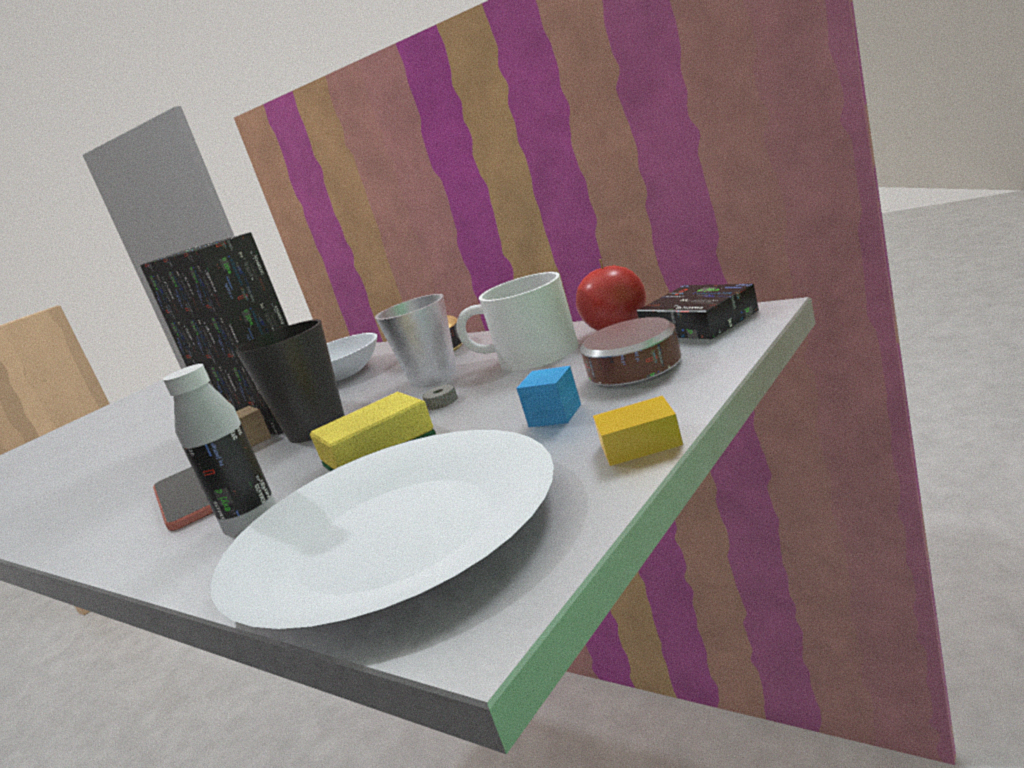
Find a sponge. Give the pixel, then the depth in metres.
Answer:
[372, 430], 0.633 metres

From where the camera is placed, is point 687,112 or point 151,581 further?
point 687,112

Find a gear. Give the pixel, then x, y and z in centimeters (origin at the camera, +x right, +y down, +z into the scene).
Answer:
[440,397], at (-6.9, 1.3, 72.9)

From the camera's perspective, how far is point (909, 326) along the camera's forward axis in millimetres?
2844

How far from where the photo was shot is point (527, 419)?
0.616 meters

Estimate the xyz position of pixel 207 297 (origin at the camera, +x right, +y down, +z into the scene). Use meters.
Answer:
(-0.315, -0.089, 0.776)

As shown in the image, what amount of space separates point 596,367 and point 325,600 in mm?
307

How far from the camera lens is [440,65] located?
1.165 m

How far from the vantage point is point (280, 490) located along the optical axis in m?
0.651

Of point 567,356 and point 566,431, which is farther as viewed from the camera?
point 567,356

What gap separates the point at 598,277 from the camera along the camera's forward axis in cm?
76.9

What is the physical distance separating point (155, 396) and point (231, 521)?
28.56 inches

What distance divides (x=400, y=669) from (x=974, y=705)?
1.292 m

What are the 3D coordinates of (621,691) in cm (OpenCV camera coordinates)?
(22.4, 62.9, 153.7)

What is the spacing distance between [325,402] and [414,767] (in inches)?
41.97

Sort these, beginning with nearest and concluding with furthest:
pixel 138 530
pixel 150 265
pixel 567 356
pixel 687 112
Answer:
1. pixel 138 530
2. pixel 567 356
3. pixel 150 265
4. pixel 687 112

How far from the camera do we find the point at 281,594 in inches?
18.05

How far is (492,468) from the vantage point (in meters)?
0.539

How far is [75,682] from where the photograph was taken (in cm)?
220.4
